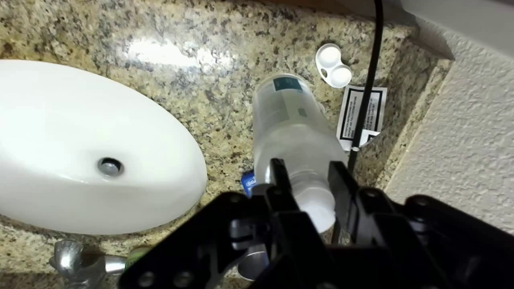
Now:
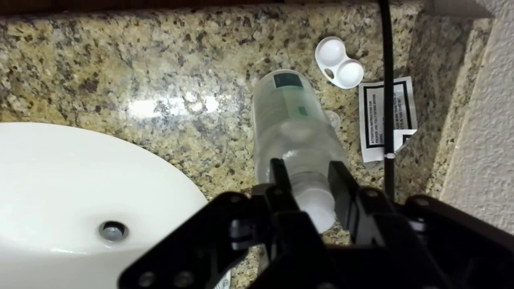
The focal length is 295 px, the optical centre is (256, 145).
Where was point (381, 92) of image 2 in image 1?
[361, 96]
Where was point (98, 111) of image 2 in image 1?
[127, 67]
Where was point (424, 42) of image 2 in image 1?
[403, 63]
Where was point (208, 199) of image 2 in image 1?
[204, 156]
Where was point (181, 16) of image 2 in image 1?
[212, 2]
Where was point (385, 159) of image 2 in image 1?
[351, 150]
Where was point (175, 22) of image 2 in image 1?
[206, 6]
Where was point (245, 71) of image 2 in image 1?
[256, 58]
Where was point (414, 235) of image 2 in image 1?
on the gripper
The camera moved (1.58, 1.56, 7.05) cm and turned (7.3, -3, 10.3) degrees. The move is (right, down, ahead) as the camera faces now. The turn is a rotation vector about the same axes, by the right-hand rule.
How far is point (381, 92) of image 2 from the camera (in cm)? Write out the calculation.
In image 1: (361, 96)
Lens distortion: small
With the camera's turn undone = (361, 96) rotated by (-7.3, 3, -10.3) degrees = (370, 114)
Shift in y = 114 - 92 = 22 px
Pixels from centre = 114 - 145 = -31 px
Depth = (focal length · move down - pixels from centre · move ahead) / shift = (295 · 1.56 - (-31) · 7.05) / 22 = (460.2 - (-218.55)) / 22 = 678.75 / 22 = 30.9 cm
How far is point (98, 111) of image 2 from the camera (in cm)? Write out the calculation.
In image 1: (127, 67)
Lens distortion: small
With the camera's turn undone = (127, 67) rotated by (-7.3, 3, -10.3) degrees = (139, 129)
Shift in x = 139 - 98 = 41 px
Pixels from centre = 139 - 256 = -117 px
Depth = (focal length · move right - pixels from centre · move ahead) / shift = (295 · 1.58 - (-117) · 7.05) / 41 = (466.1 - (-824.85)) / 41 = 1290.95 / 41 = 31.5 cm
